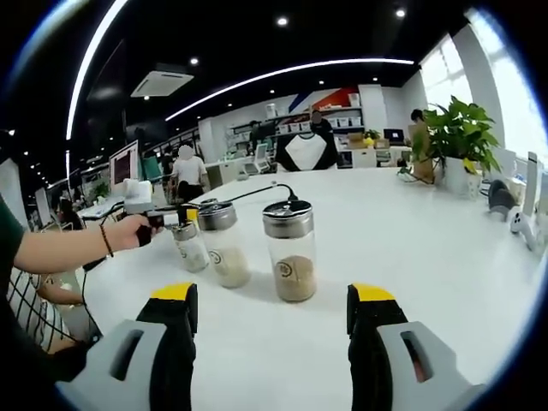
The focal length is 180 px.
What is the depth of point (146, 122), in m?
1.571
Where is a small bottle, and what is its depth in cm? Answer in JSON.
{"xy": [288, 220], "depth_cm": 16.9}
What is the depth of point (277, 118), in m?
4.802
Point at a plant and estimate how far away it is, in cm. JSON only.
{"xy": [373, 134], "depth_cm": 248.1}
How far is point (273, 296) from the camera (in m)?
0.222
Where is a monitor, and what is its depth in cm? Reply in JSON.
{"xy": [124, 160], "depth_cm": 64.5}
